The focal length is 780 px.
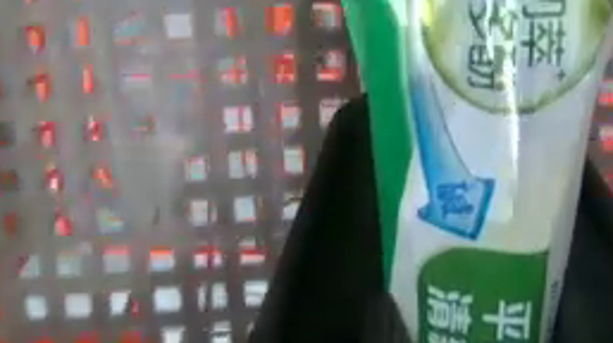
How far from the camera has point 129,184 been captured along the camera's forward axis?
193mm

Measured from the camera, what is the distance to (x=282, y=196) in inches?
7.55

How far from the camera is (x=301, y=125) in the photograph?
0.610ft

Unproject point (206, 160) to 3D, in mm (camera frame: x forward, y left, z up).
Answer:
(190, 23, 3)

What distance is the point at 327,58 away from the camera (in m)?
0.18

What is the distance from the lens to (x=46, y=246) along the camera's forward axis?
19.9cm

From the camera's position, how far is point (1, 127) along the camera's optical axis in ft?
0.63

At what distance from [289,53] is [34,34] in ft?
0.19

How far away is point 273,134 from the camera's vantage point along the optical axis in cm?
18.7

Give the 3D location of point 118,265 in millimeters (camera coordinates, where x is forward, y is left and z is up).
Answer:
(199, 46, -23)

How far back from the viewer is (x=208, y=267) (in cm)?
19.8

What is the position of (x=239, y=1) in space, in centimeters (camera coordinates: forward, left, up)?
(17.9, 1.4, 3.9)

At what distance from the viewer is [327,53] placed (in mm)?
181
